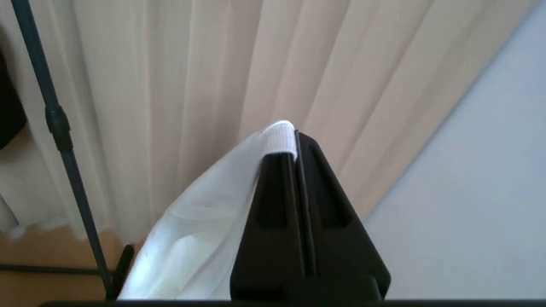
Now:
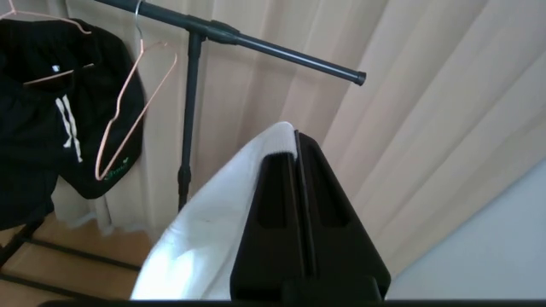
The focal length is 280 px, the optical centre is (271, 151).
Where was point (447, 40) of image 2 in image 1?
out of view
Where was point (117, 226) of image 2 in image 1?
[29, 224]
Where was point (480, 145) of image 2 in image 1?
[427, 50]
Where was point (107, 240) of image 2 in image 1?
[21, 243]
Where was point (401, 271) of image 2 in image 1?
[365, 222]
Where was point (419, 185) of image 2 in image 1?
[368, 113]
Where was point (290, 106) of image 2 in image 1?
[199, 24]
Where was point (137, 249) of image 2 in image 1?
[60, 248]
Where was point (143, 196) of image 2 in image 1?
[51, 180]
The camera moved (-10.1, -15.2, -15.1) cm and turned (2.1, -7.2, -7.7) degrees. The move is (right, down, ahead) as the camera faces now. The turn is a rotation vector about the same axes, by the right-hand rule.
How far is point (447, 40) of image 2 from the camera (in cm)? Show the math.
Match in image 1: out of view, so can't triangulate
Depth by eye ≈ 63.5 cm
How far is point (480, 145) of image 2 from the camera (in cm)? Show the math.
Match in image 1: (427, 50)
Lens distortion: small
Corrected for the turn = (427, 50) rotated by (-2.1, 7.2, 7.7) degrees = (487, 79)
Parallax in y = 79 - 145 = -66 px
Pixels from centre = 79 - 151 = -72 px
Depth = (focal length * move down - pixels from centre * move ahead) / parallax = (280 * (-15.2) - (-72) * (-15.1)) / (-66) = (-4256 - 1087.2) / (-66) = -5343.2 / (-66) = 81.0 cm
